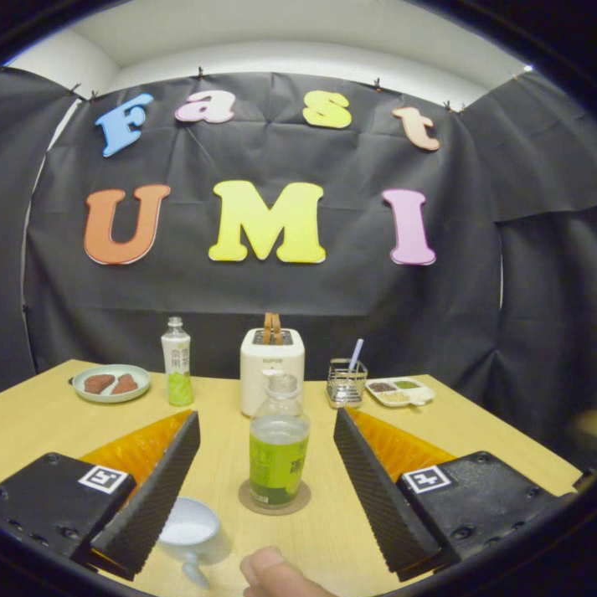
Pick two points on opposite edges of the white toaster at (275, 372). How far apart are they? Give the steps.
Actual size: about 12.2 cm
Opposite edges: (240, 372), (303, 372)
Size in the image = 303 - 240 = 63 px
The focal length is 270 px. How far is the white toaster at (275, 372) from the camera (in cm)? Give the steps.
Depth = focal length * actual size / size in the image = 270 * 12.2 / 63 = 52.3 cm
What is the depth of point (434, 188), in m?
0.751
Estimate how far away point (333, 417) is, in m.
0.527
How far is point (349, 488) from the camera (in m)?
0.292
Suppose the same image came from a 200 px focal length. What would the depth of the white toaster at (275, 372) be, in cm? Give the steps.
Depth = focal length * actual size / size in the image = 200 * 12.2 / 63 = 38.7 cm
